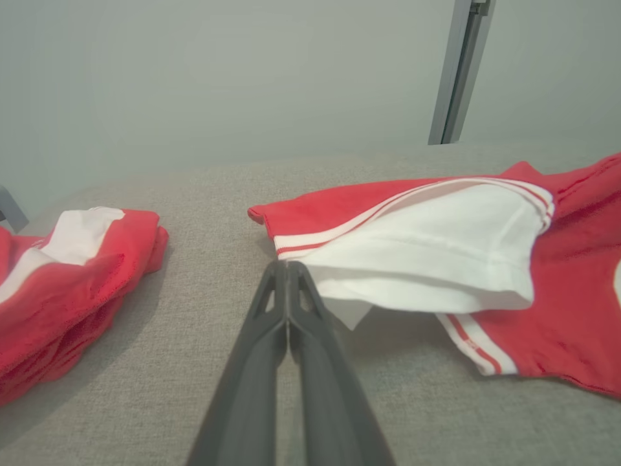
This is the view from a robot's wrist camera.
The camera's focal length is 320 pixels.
Could you estimate how far the point at x=52, y=359 is from the camera? Answer: 141 millimeters
How distant is the point at x=590, y=37 from the point at x=53, y=221? Answer: 855 millimeters
Estimate depth: the point at x=487, y=443. Answer: 129 millimeters
Depth reading at the point at x=590, y=37? Answer: 567 millimeters
